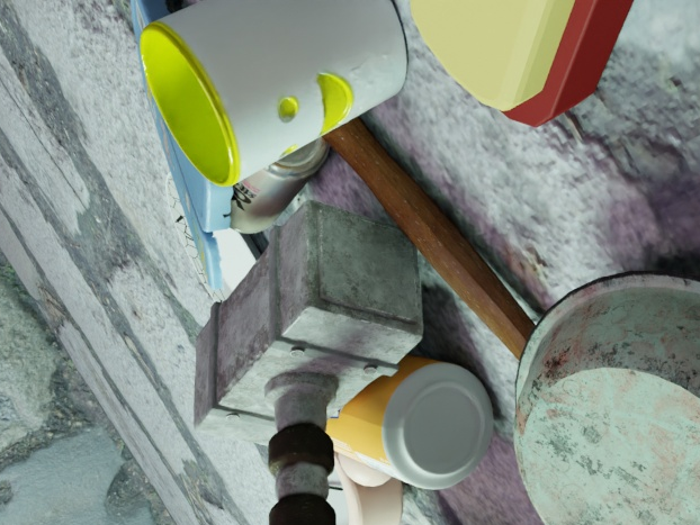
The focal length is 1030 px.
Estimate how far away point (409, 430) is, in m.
0.65
